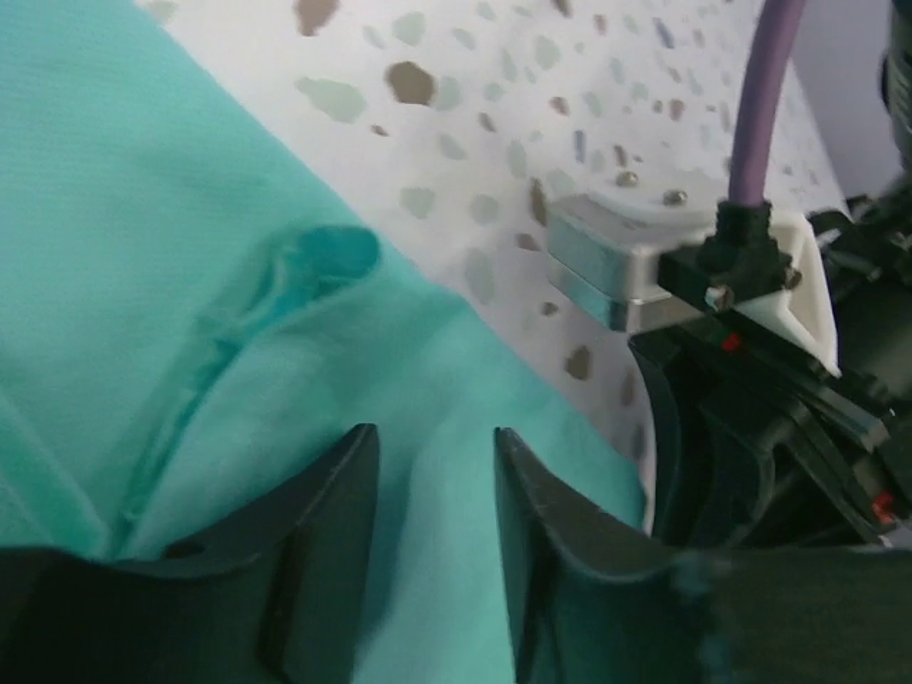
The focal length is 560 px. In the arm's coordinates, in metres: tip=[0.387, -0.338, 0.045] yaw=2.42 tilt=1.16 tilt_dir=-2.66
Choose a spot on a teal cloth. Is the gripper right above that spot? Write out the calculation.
Teal cloth: pixel (207, 319)
Spot straight below the gripper: (415, 438)
Offset right in the image ~ -0.056 m
Offset up in the image ~ 0.026 m
Image right, in the arm's axes = (cos(yaw), sin(yaw)) = (cos(2.42), sin(2.42)) = (-0.751, 0.661)
Image up, in the arm's axes = (-sin(yaw), cos(yaw)) = (-0.661, -0.751)
Move = offset right * image right + offset up * image up = -0.056 * (-0.751, 0.661) + 0.026 * (-0.661, -0.751) = (0.025, -0.057) m
New position = tip + move = (0.387, -0.338) + (0.025, -0.057) = (0.412, -0.395) m
Distance to move = sqrt(0.025**2 + (-0.057)**2) = 0.062 m
Lined up (within 0.02 m)? 0.062 >= 0.02, so no
